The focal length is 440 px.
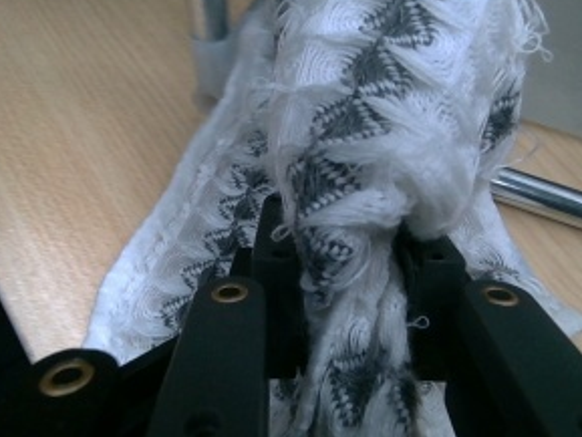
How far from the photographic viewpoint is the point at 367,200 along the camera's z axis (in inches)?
2.66

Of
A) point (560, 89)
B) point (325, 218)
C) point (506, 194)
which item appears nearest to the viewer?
point (325, 218)

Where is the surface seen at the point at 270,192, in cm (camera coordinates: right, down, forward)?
(-0.4, -0.6, 9.9)

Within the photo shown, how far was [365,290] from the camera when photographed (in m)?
0.076

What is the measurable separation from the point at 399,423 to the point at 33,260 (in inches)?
3.59

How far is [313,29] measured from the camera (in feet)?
0.236

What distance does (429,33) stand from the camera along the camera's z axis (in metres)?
0.069

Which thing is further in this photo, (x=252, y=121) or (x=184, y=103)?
(x=184, y=103)

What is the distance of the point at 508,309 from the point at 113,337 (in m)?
0.072

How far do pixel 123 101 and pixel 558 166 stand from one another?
132 mm

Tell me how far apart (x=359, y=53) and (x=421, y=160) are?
0.020 metres

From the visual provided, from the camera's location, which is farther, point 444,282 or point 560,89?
point 560,89

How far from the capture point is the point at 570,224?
0.121 meters

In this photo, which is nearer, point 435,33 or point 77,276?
point 435,33

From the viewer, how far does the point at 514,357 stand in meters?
0.056

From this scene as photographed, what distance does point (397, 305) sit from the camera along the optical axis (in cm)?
7.8

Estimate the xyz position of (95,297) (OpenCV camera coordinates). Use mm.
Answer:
(-44, 18, 101)

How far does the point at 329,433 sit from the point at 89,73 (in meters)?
0.121

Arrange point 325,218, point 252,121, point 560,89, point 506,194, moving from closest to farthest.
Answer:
point 325,218 < point 252,121 < point 506,194 < point 560,89

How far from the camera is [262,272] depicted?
74 mm

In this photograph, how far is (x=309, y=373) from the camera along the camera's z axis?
7.6 centimetres

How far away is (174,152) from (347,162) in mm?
70

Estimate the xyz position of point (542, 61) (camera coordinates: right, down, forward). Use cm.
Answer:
(8.8, -5.5, 14.8)
